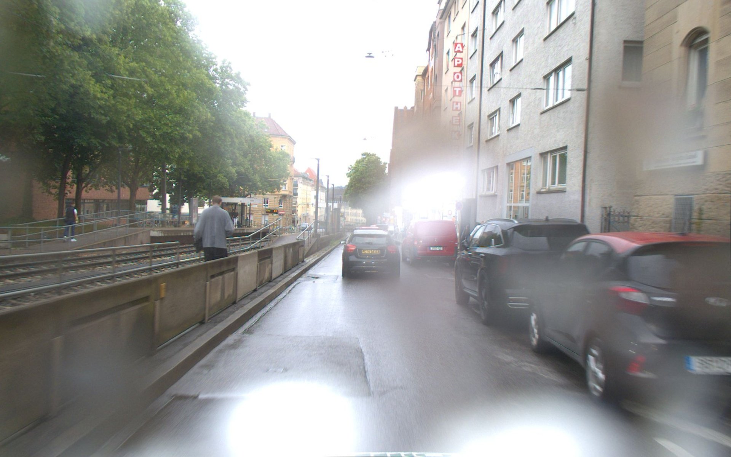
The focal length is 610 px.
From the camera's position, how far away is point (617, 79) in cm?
1772

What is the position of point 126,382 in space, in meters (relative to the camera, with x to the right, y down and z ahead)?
(-2.23, 1.37, 5.59)

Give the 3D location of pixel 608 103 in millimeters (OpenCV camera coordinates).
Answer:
(6836, -3345, 17731)

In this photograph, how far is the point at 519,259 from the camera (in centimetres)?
918

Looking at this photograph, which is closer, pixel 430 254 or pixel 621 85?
pixel 621 85

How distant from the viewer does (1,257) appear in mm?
18673

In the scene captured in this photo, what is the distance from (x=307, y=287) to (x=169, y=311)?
29.0 feet

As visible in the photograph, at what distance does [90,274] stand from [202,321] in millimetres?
11458

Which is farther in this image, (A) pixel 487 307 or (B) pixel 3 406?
(A) pixel 487 307

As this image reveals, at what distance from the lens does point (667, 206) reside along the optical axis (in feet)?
43.4

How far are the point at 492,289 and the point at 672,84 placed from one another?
731 centimetres

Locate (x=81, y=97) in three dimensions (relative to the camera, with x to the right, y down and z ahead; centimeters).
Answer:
(-1399, -587, 2966)

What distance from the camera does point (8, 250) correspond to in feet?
74.9

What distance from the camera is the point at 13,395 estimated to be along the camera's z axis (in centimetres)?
368

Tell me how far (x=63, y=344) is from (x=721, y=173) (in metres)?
11.3

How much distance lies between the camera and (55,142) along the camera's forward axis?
35096mm

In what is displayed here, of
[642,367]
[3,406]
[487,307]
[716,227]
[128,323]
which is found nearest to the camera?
[3,406]

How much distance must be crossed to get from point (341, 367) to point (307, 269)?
13.2m

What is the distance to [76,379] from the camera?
4513 millimetres

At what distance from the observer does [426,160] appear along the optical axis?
64.5 metres

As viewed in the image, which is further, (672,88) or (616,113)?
(616,113)

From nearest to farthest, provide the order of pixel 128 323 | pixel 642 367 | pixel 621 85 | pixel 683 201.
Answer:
pixel 642 367
pixel 128 323
pixel 683 201
pixel 621 85

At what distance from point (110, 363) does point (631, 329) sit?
435 centimetres
